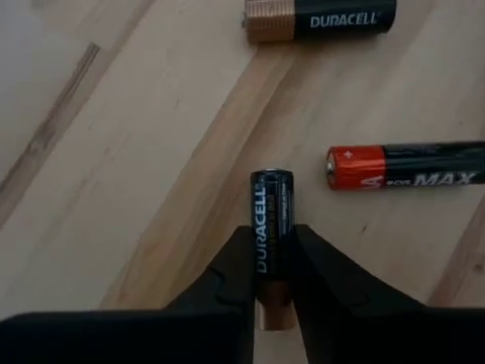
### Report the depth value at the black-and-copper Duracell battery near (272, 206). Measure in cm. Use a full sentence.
The depth of the black-and-copper Duracell battery near (272, 206) is 9.9 cm.

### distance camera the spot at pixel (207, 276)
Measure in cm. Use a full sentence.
The spot at pixel (207, 276) is at a depth of 7.0 cm.

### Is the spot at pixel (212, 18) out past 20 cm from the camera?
No.

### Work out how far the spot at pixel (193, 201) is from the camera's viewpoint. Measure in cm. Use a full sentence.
The spot at pixel (193, 201) appears at a camera distance of 11.1 cm.

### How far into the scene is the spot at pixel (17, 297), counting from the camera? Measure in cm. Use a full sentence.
From the lens, the spot at pixel (17, 297) is about 11.0 cm away.

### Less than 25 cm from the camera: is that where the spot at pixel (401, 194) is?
Yes.

